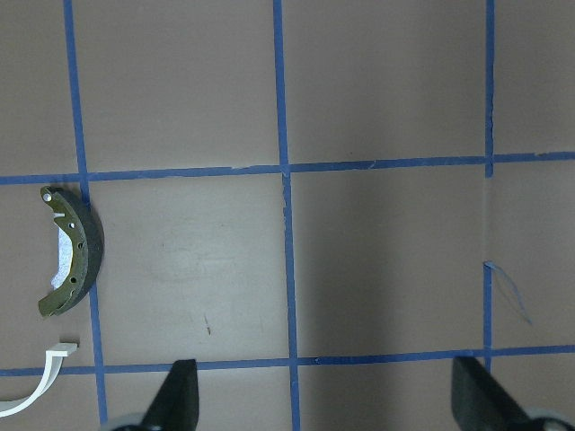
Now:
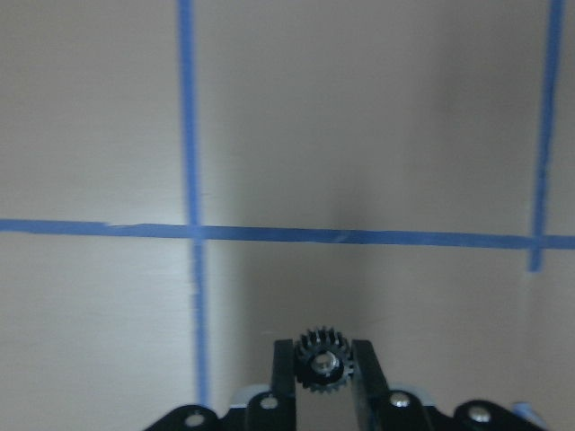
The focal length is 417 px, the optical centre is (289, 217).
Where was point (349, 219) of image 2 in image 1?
[377, 153]
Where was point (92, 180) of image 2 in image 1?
[220, 141]
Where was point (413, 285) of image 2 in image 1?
[418, 191]
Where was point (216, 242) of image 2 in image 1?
[297, 174]
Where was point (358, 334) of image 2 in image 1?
[385, 225]
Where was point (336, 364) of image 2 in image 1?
on the gripper
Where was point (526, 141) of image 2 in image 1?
[477, 99]
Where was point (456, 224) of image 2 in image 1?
[441, 151]
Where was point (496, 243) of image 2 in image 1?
[465, 162]
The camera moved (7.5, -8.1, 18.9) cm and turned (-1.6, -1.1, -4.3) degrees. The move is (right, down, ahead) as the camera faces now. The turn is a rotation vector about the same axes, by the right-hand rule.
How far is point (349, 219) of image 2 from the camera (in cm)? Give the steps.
In image 1: (377, 153)
Lens distortion: small
Corrected for the turn = (377, 153) rotated by (1.6, 1.1, 4.3) degrees = (391, 148)
Shift in y = 148 - 219 = -71 px
Pixels from centre = 148 - 217 = -69 px
Depth = (focal length * move down - pixels from centre * move ahead) / shift = (417 * (-8.1) - (-69) * 18.9) / (-71) = (-3377.7 - (-1304.1)) / (-71) = -2073.6 / (-71) = 29.2 cm
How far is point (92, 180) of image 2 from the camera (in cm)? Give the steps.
In image 1: (220, 141)
Lens distortion: small
Corrected for the turn = (220, 141) rotated by (1.6, 1.1, 4.3) degrees = (234, 124)
Shift in x = 234 - 92 = 142 px
Pixels from centre = 234 - 289 = -55 px
Depth = (focal length * move right - pixels from centre * move ahead) / shift = (417 * 7.5 - (-55) * 18.9) / 142 = (3127.5 - (-1039.5)) / 142 = 4167 / 142 = 29.3 cm
